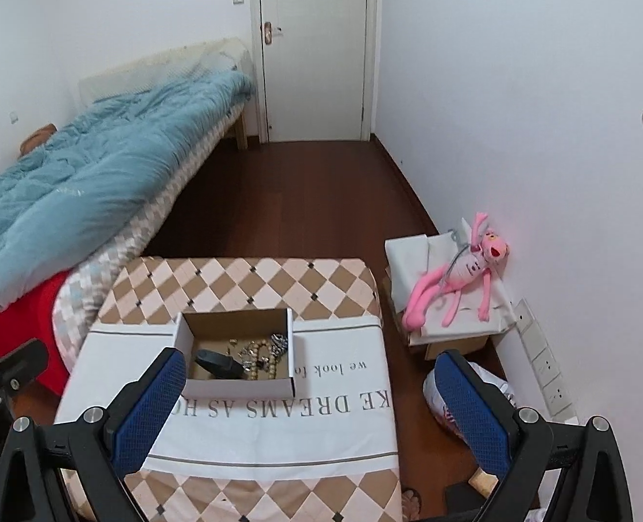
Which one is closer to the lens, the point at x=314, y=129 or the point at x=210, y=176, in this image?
the point at x=210, y=176

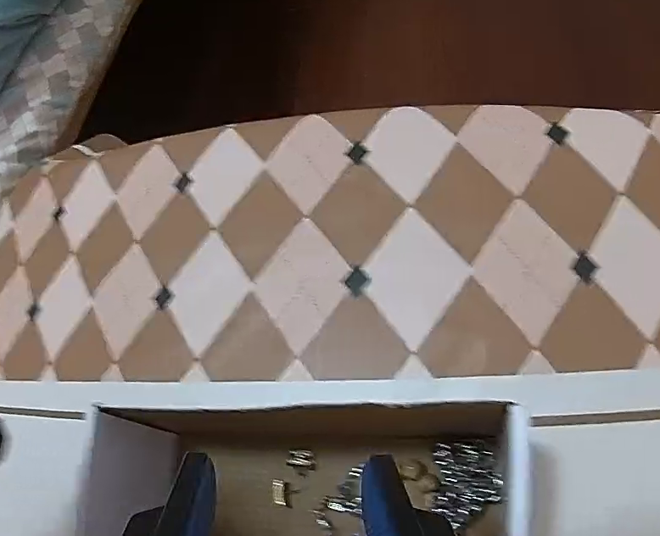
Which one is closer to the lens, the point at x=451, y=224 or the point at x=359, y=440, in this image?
the point at x=359, y=440

